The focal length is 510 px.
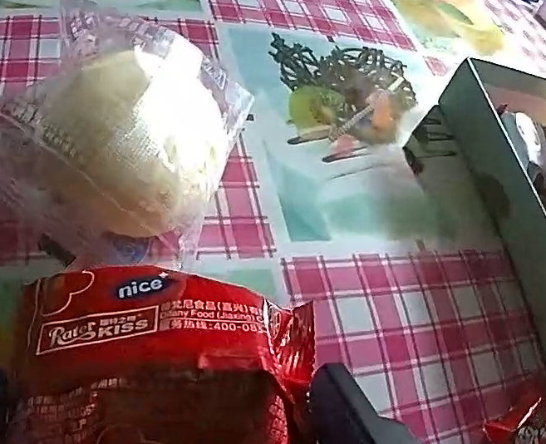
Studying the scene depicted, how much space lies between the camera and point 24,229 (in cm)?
14.2

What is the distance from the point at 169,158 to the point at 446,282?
11.5 centimetres

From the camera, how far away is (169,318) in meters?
0.102

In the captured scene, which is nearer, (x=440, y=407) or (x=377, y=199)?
(x=440, y=407)

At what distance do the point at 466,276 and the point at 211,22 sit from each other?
158 mm

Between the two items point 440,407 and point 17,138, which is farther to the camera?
point 440,407

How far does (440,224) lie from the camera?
7.98 inches

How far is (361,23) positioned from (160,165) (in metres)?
0.188

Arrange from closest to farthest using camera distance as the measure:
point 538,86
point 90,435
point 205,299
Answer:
1. point 90,435
2. point 205,299
3. point 538,86

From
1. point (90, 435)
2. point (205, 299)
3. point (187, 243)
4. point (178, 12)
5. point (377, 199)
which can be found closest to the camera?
point (90, 435)

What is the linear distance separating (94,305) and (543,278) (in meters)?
0.169

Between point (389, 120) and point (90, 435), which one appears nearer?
point (90, 435)

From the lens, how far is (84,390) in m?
0.089

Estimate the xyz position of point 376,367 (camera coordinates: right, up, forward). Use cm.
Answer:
(3.5, -4.5, 15.7)

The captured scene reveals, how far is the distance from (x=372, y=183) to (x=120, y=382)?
0.139m

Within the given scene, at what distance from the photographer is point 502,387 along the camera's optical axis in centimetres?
17.0

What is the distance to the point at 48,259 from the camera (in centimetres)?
14.0

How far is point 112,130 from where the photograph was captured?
0.411 ft

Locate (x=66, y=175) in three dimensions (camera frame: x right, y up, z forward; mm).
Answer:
(-52, 12, 122)

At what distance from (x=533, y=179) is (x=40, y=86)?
0.655 feet

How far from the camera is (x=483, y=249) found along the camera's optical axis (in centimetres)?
20.4

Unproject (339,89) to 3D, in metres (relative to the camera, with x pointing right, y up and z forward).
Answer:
(0.032, 0.060, 0.230)

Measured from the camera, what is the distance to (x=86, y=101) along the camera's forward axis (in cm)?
12.6
